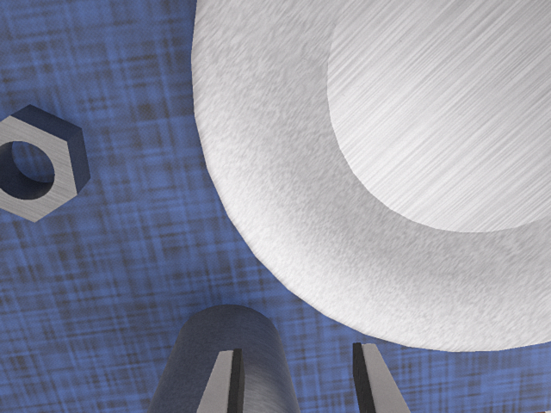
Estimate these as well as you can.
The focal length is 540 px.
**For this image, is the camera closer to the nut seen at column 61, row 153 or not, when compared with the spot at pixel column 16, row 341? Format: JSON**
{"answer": true}

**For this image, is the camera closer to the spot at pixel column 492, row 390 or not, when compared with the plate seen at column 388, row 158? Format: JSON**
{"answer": false}

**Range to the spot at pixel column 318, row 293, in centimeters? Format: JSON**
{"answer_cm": 23.7}

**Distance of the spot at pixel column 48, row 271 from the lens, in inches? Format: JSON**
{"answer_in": 9.9}

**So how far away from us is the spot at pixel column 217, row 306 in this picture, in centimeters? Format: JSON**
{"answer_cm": 26.2}

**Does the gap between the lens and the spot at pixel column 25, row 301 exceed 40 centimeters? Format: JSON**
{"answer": false}

